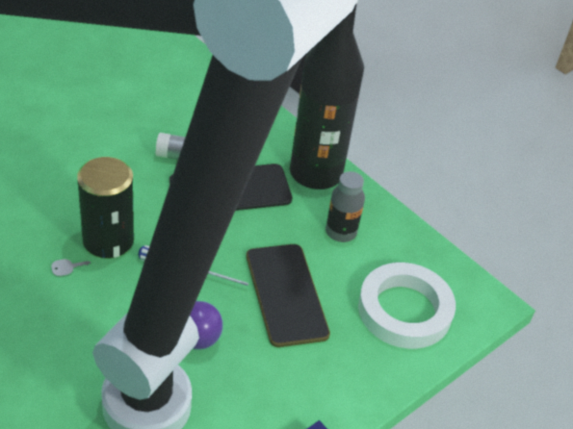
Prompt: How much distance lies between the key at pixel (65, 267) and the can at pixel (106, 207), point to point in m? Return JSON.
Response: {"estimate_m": 0.109}

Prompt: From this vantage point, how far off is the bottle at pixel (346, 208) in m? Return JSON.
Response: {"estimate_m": 1.231}

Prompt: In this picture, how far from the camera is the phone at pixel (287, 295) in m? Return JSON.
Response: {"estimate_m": 1.195}

